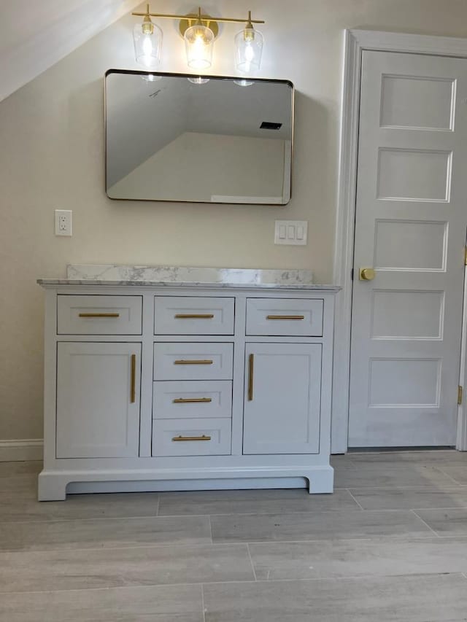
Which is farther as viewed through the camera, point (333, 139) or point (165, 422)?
point (333, 139)

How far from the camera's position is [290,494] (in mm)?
1910

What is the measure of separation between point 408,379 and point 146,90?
1875 millimetres

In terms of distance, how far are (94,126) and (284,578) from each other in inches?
76.5

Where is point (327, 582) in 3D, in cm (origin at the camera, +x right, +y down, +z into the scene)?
(26, 77, 135)

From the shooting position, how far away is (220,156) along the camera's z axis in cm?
221

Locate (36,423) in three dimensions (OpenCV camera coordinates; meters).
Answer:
(-0.92, 0.53, 2.23)

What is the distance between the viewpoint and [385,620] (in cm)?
120

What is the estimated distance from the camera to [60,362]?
179 cm

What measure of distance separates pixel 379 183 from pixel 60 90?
1.54m

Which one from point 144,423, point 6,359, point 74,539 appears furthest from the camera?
point 6,359

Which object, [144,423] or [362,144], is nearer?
[144,423]

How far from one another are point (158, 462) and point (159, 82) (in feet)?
5.40

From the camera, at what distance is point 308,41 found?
225 cm

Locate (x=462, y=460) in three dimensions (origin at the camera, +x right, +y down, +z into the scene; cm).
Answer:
(113, 74, 235)

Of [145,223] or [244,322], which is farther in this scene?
[145,223]

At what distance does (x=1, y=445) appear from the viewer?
2.20 m

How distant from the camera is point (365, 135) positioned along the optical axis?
7.58ft

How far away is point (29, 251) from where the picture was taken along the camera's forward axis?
7.13 feet

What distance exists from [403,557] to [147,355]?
1.10m

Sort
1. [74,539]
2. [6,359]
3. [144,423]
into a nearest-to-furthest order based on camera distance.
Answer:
[74,539]
[144,423]
[6,359]

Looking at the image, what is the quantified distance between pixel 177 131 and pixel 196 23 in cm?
46

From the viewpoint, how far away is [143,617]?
120cm
